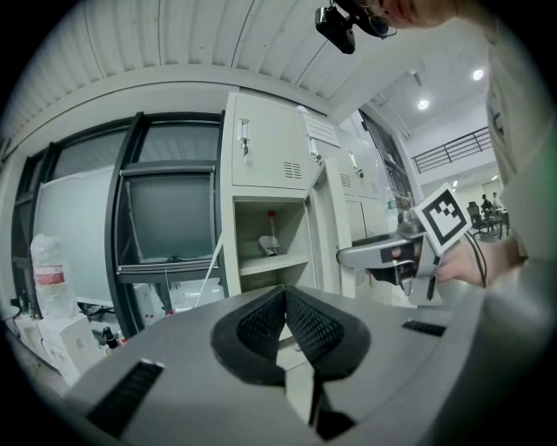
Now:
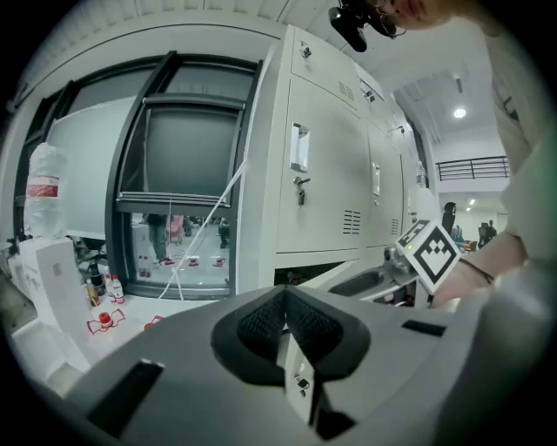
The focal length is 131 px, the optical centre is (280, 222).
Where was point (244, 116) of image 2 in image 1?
[215, 178]
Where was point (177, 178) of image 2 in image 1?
[166, 244]
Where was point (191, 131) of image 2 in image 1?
[171, 198]
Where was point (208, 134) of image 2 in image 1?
[186, 199]
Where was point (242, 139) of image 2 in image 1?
[217, 202]
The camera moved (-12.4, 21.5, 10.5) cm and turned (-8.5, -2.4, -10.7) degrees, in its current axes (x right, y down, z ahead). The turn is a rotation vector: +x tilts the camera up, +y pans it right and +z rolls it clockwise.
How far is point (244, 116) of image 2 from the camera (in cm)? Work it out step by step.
In image 1: (215, 178)
Lens distortion: too large to triangulate
Estimated depth: about 82.4 cm
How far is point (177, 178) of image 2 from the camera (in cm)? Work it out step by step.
In image 1: (166, 244)
Lens distortion: too large to triangulate
Estimated depth: about 83.6 cm
